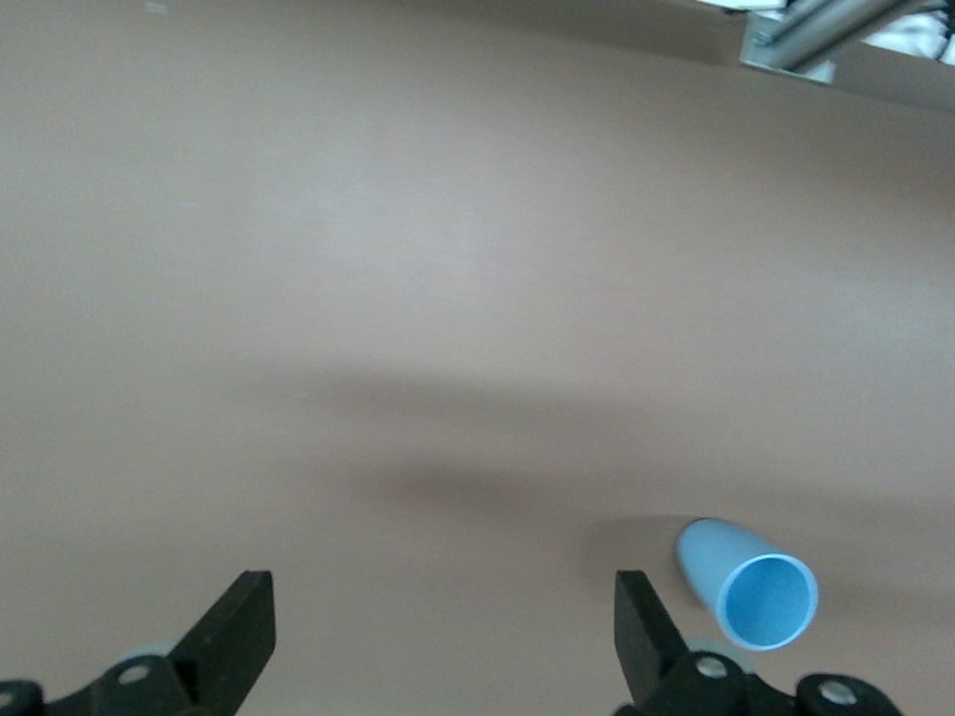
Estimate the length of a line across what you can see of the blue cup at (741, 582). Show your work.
Actual size ≈ 7.6 cm
Edge pixels: (717, 623), (767, 541)
Apparent size = √((767 − 717)² + (623 − 541)²) = 96 px
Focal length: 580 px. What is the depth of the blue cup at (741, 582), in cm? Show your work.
Distance from the camera = focal length × actual size / apparent size = 580 × 7.6 / 96 = 45.9 cm
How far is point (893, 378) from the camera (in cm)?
53.7
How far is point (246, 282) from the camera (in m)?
0.47
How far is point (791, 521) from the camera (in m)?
0.55
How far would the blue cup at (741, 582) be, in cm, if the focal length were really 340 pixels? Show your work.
Distance from the camera = focal length × actual size / apparent size = 340 × 7.6 / 96 = 26.9 cm
